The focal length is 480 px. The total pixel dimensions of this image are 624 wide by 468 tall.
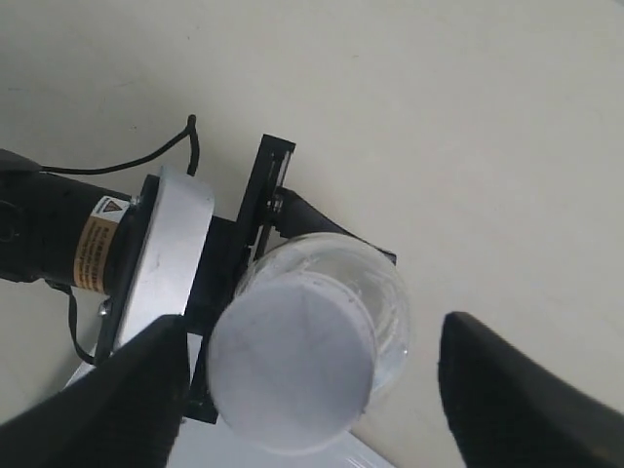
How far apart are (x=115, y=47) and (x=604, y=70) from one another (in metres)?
0.384

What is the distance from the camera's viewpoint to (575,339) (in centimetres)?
31.8

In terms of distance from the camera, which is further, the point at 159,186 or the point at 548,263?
the point at 548,263

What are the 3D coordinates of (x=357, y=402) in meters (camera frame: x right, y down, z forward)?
(0.010, 0.040, 0.103)

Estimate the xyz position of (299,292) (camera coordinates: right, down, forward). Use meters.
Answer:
(-0.002, 0.017, 0.107)

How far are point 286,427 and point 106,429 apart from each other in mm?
41

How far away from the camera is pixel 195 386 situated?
26.3cm

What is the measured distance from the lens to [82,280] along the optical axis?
0.249m

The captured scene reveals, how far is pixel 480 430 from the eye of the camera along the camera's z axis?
3.83 inches

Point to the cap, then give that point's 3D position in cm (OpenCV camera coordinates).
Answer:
(292, 363), at (-0.4, 3.2, 10.5)

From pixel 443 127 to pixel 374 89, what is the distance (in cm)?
6.0

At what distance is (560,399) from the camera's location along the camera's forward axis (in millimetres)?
79

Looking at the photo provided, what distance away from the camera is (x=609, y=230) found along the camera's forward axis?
331 mm

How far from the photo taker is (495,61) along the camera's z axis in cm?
36.7

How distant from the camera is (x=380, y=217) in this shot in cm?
35.0

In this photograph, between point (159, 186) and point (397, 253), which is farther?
point (397, 253)

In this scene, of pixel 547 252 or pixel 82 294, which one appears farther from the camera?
pixel 82 294

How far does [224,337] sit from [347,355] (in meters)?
0.028
